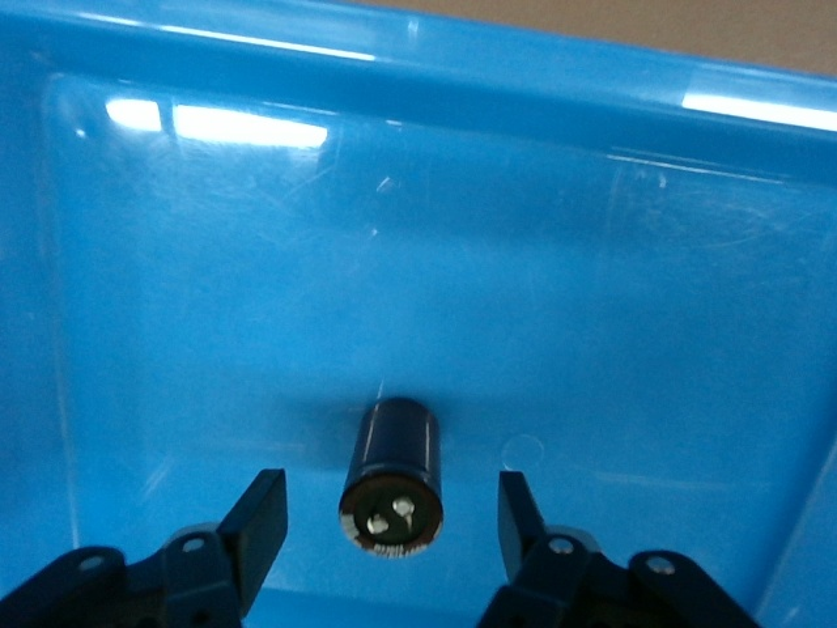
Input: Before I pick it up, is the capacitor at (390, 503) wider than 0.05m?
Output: no
